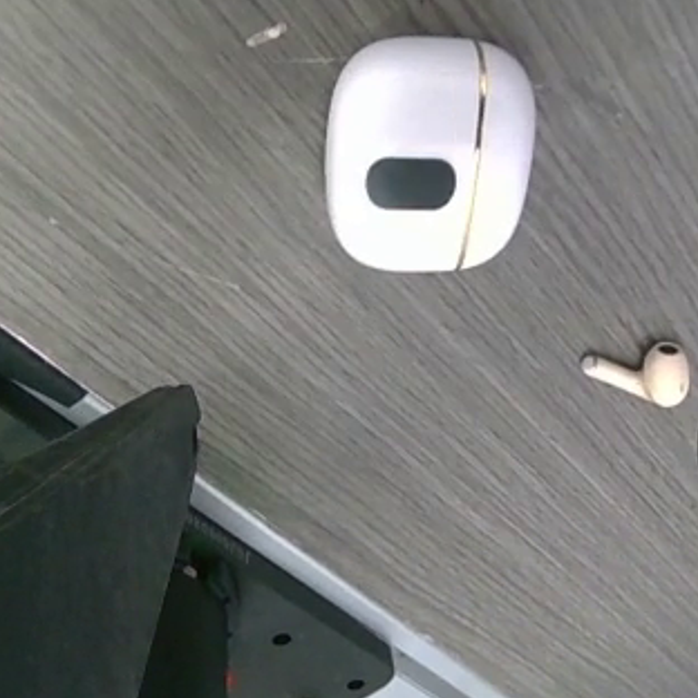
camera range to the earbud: 25.0 cm.
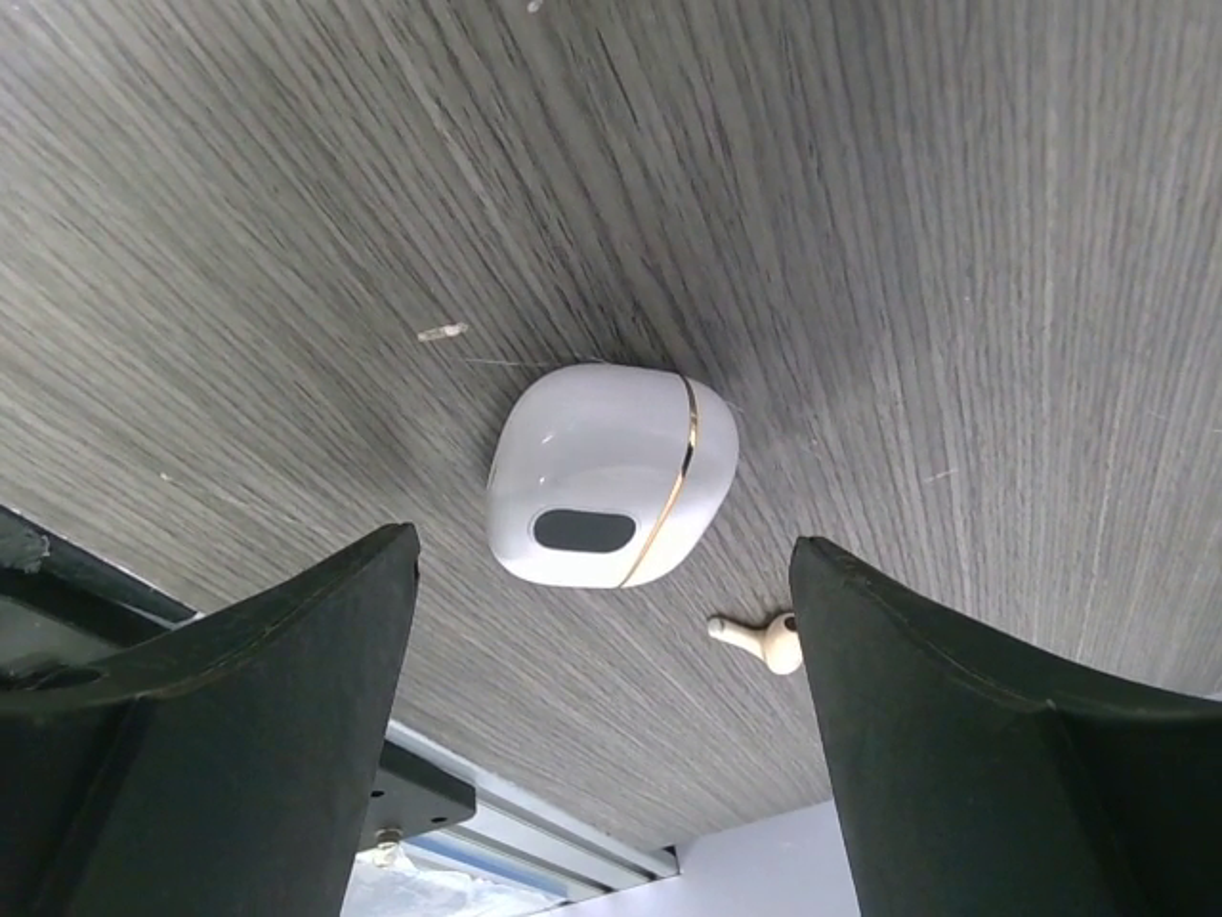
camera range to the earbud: 21.9 cm.
